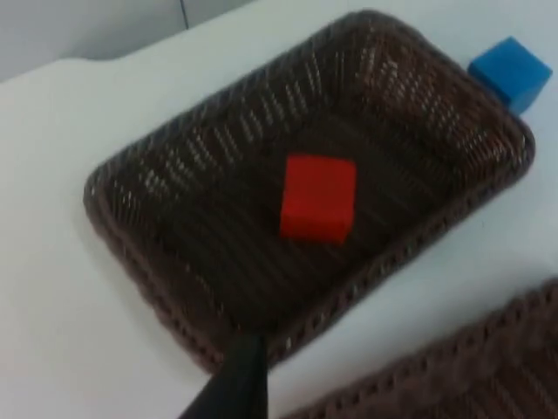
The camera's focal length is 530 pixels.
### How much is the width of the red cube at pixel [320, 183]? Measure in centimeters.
About 4.9 centimeters across.

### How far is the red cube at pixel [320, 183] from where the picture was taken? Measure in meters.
Roughly 0.374 meters from the viewpoint.

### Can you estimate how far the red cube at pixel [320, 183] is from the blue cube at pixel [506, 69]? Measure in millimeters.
Around 197 millimeters, point to point.

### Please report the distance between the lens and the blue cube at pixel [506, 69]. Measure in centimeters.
It's about 44.2 centimeters away.

